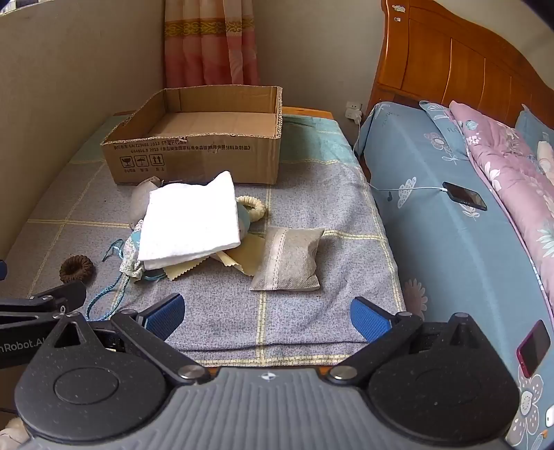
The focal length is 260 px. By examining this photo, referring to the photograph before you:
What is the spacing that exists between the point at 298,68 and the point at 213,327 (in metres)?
1.286

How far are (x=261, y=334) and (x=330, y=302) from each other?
7.4 centimetres

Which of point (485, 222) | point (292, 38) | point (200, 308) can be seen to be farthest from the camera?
point (292, 38)

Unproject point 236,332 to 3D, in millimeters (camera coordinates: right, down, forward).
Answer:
(-29, 85, 220)

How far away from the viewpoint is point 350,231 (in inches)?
12.11

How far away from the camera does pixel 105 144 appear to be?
11.14 inches

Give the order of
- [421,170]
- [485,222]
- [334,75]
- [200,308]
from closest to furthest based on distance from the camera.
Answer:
[200,308] → [485,222] → [421,170] → [334,75]

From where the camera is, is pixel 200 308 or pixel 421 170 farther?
pixel 421 170

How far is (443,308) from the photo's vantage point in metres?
0.509

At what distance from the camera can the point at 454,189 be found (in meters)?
0.579

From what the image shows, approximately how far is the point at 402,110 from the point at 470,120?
0.327 m

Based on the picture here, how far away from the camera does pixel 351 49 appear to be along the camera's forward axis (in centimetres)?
98.1

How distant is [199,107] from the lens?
1.571 ft

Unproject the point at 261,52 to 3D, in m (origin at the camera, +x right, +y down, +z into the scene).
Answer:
(-0.037, -0.907, 1.023)

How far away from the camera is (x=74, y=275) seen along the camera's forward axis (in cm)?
23.3

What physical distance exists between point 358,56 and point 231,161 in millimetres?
1182

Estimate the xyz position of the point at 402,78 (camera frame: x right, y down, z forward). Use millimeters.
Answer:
(618, -737, 902)

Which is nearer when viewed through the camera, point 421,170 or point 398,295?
point 398,295

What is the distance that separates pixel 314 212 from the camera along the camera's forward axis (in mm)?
324

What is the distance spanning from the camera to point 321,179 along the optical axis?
362 millimetres

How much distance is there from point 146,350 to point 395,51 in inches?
51.08

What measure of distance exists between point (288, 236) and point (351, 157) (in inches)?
9.40

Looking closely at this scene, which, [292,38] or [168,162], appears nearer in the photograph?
[168,162]
